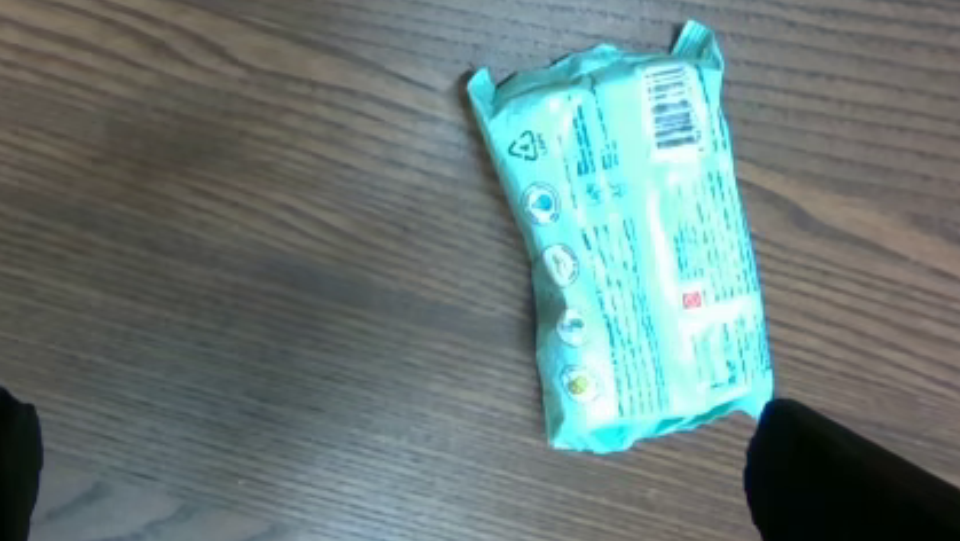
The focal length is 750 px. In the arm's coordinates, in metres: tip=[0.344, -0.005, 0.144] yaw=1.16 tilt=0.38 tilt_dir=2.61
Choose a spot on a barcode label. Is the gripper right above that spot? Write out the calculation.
Barcode label: at (667, 83)
Spot straight below the gripper: (361, 233)
Error right in the picture ≈ 0.092 m
Error up in the picture ≈ 0.050 m
Picture right, in the arm's axes = (cos(yaw), sin(yaw)) = (cos(1.16), sin(1.16)) = (0.399, 0.917)
Picture up, in the arm's axes = (-sin(yaw), cos(yaw)) = (-0.917, 0.399)
Move = error right × picture right + error up × picture up = 0.092 × (0.399, 0.917) + 0.050 × (-0.917, 0.399) = (-0.009, 0.104) m
Target = tip + move = (0.344, -0.005) + (-0.009, 0.104) = (0.335, 0.099) m
Length of the move = √((-0.009)² + 0.104²) = 0.104 m
Lined up (within 0.02 m)? 0.104 ≥ 0.02, so no
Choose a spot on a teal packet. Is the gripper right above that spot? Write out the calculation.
Teal packet: at (606, 131)
Spot straight below the gripper: (361, 233)
Error right in the picture ≈ 0.073 m
Error up in the picture ≈ 0.035 m
Picture right, in the arm's axes = (cos(yaw), sin(yaw)) = (cos(1.16), sin(1.16)) = (0.399, 0.917)
Picture up, in the arm's axes = (-sin(yaw), cos(yaw)) = (-0.917, 0.399)
Move = error right × picture right + error up × picture up = 0.073 × (0.399, 0.917) + 0.035 × (-0.917, 0.399) = (-0.003, 0.081) m
Target = tip + move = (0.344, -0.005) + (-0.003, 0.081) = (0.341, 0.076) m
Length of the move = √((-0.003)² + 0.081²) = 0.081 m
Lined up (within 0.02 m)? 0.081 ≥ 0.02, so no
